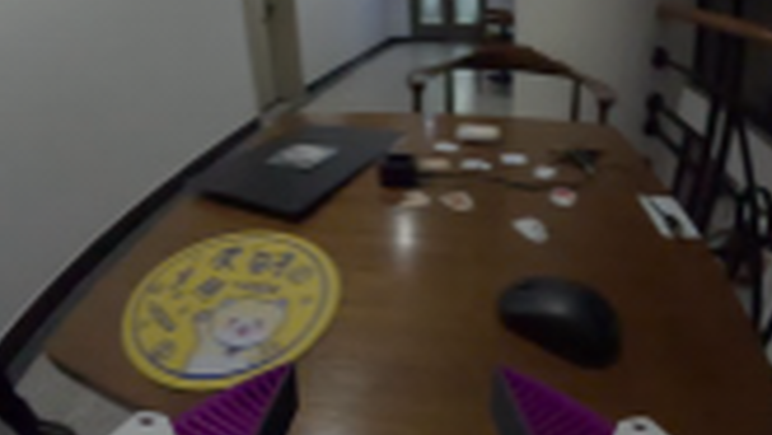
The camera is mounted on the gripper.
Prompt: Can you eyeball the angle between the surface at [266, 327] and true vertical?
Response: approx. 90°

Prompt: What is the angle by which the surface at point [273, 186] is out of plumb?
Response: approx. 87°

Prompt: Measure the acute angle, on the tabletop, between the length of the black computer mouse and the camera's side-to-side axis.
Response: approx. 42°

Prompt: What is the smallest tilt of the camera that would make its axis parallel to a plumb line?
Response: approx. 59°

